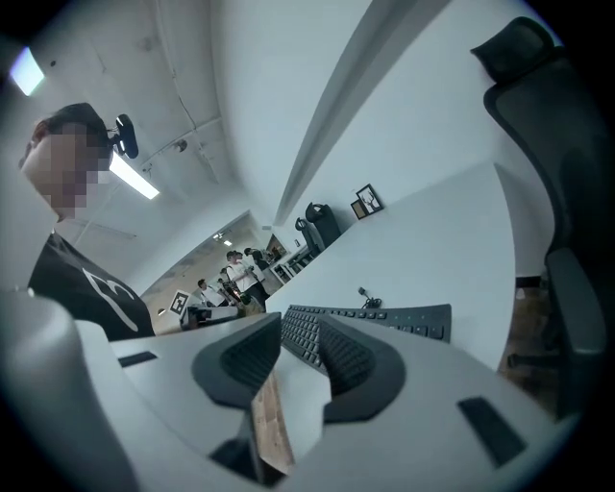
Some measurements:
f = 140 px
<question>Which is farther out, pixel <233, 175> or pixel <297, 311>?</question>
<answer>pixel <233, 175></answer>
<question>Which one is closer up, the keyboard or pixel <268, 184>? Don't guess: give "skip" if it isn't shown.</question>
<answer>the keyboard</answer>
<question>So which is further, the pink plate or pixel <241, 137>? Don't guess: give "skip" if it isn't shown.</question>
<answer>skip</answer>
